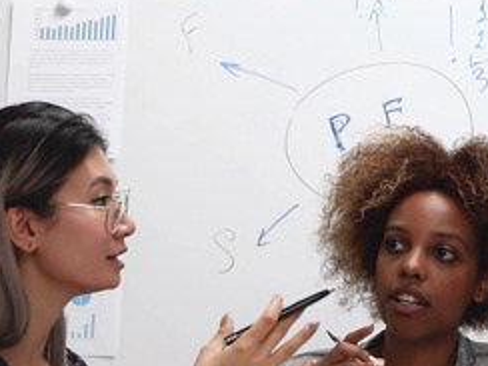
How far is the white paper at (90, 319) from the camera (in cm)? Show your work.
Opposite edges: (94, 293), (93, 358)
Actual span ~ 12.7 cm
Span in the image = sqrt((94 - 93)**2 + (358 - 293)**2) = 65 px
Focal length ~ 1350 px
Distance from the camera = focal length * actual span / span in the image = 1350 * 12.7 / 65 = 263.8 cm
